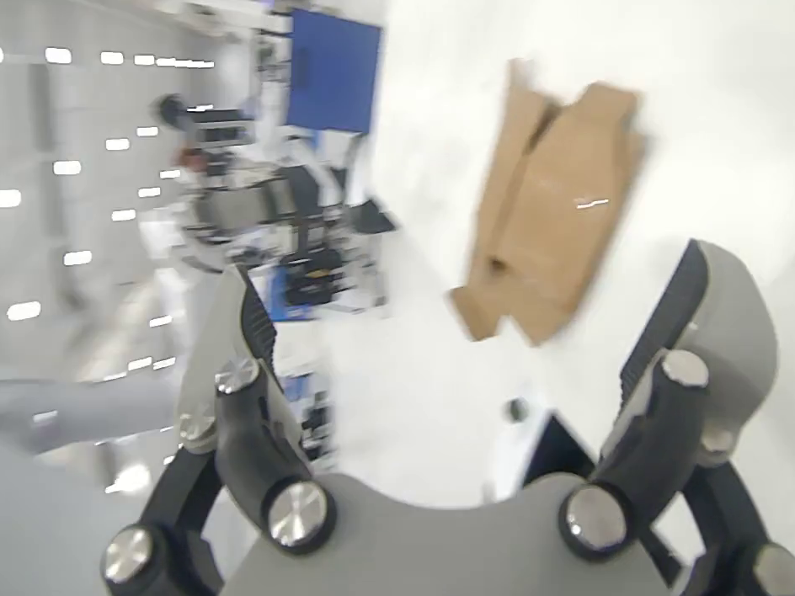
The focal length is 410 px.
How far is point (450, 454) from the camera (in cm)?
226.1
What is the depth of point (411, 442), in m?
2.783
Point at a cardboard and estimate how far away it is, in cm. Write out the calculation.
Location: (562, 169)
Opposite edges: (519, 325), (578, 98)
Span in the image = √((578 - 519)² + (325 - 98)²) = 235 px
Physical span ≈ 15.6 cm
Depth = focal length × physical span / span in the image = 410 × 15.6 / 235 = 27.2 cm
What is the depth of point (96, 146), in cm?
537.6
